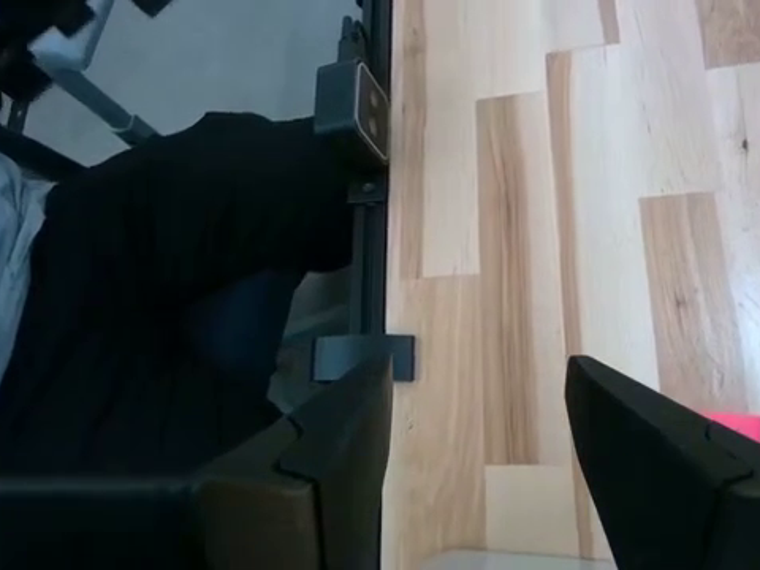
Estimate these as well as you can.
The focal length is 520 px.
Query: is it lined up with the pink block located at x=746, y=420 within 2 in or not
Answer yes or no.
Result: no
